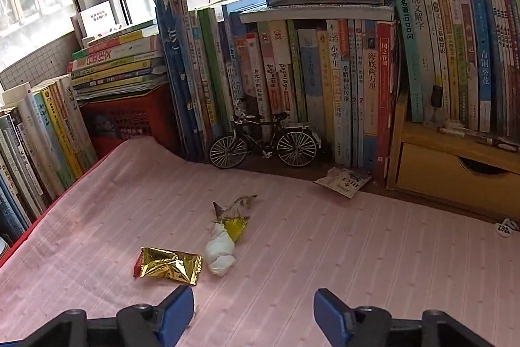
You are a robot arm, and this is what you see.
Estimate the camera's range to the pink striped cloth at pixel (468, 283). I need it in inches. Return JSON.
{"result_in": 11.2}
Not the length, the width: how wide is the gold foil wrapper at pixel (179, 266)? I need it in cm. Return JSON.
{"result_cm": 3.3}
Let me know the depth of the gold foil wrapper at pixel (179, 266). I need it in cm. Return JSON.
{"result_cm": 34.7}
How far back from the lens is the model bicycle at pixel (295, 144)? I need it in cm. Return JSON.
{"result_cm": 46.0}
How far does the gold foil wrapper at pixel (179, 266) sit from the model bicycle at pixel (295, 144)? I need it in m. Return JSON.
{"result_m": 0.250}
